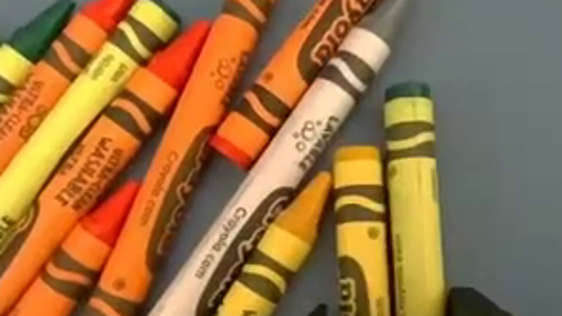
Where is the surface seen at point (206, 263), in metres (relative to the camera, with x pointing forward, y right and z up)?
(0.106, -0.013, -0.018)

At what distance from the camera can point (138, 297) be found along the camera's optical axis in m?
0.11

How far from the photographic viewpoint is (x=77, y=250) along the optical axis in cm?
11.1

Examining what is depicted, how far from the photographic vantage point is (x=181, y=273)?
0.11 meters

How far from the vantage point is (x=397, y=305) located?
10.1cm

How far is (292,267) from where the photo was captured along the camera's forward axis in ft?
0.35

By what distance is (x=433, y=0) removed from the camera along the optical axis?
118 millimetres

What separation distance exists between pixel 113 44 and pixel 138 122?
0.02 m

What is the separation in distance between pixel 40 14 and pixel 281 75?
0.05m

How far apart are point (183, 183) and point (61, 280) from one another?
0.090 ft

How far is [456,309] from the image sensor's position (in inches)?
3.86

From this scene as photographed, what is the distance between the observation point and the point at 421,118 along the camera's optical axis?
107mm

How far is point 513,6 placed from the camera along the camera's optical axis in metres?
0.12

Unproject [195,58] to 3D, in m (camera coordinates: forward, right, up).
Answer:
(0.119, -0.016, 0.018)

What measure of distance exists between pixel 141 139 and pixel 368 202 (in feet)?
0.14

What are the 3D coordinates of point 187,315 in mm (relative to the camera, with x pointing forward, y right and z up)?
(105, -16, -27)

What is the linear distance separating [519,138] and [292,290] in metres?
0.05

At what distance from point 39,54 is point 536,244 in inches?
3.90
